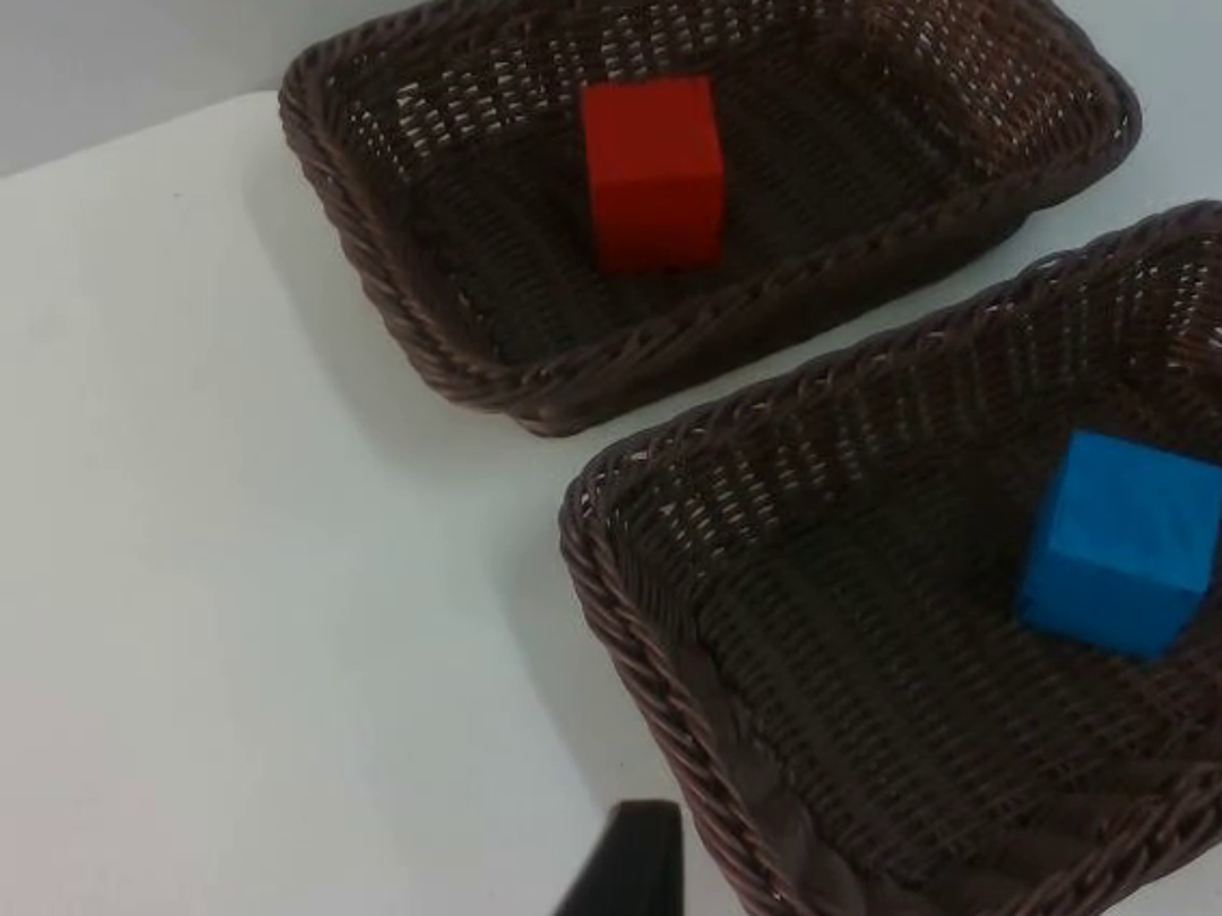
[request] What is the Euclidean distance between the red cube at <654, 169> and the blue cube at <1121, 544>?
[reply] I get 8.4 inches.
